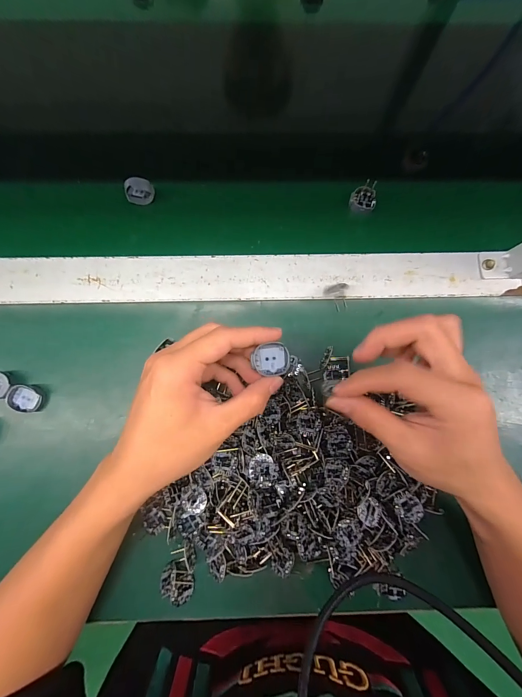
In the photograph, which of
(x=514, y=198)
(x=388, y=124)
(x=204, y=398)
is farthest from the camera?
(x=388, y=124)

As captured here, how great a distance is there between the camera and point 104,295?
0.32 metres

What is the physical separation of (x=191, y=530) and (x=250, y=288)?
24.1 cm

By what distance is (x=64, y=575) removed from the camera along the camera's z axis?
0.20 m

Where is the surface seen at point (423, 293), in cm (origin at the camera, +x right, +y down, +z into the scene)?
(17.3, -5.8, 32.5)

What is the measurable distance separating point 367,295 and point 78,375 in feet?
1.00

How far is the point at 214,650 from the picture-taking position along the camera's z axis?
26.0 centimetres

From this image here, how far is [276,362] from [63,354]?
0.22 meters

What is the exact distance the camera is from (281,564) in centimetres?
27.3

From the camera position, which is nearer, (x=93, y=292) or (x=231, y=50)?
(x=93, y=292)

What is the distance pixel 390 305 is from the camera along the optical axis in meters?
0.32

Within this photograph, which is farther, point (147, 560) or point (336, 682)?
point (147, 560)

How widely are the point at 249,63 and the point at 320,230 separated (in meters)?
0.58

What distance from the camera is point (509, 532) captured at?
0.655ft

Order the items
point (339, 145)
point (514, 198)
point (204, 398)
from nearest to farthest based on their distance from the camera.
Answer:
point (204, 398), point (514, 198), point (339, 145)

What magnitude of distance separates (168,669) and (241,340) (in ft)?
0.85

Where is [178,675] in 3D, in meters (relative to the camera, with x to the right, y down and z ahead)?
(-0.063, 0.250, 0.234)

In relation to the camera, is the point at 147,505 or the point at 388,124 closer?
the point at 147,505

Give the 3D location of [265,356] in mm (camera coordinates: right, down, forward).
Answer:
(3, 6, 227)

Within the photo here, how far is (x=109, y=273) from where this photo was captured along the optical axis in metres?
0.32

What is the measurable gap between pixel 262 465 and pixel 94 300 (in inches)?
9.17

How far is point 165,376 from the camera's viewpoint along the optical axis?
0.598 ft

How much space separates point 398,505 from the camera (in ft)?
0.89
